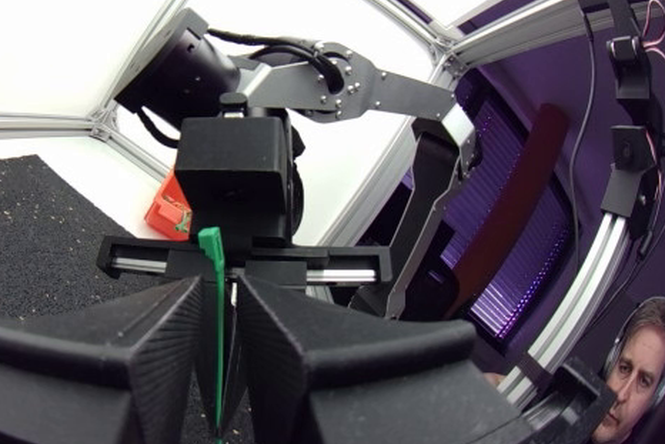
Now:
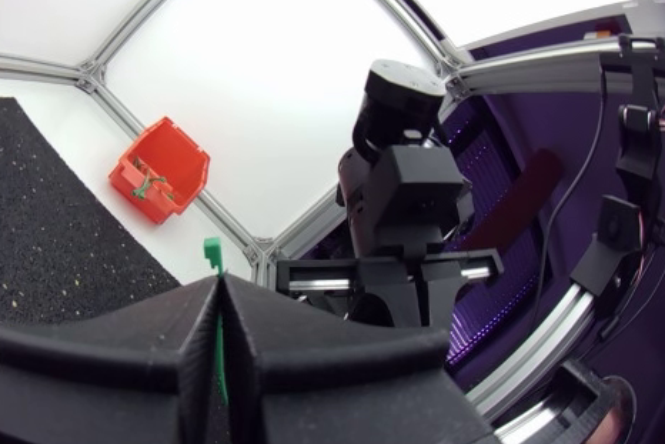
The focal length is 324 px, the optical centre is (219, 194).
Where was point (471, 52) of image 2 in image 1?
[460, 27]
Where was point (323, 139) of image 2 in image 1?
[340, 143]
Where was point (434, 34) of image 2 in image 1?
[422, 19]
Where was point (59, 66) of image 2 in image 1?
[69, 118]
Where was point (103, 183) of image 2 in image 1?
[141, 225]
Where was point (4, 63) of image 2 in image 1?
[19, 123]
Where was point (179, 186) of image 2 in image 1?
hidden
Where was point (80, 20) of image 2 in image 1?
[84, 71]
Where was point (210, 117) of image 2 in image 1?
hidden
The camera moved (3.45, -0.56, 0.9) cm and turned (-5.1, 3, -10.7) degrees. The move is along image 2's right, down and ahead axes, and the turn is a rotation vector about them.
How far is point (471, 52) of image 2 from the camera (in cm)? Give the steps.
Same point in image 1: (460, 27)
Lens distortion: too large to triangulate
Depth ≈ 57.0 cm
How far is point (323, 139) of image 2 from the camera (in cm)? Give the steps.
Same point in image 1: (340, 143)
Lens distortion: too large to triangulate
Depth ≈ 79.3 cm
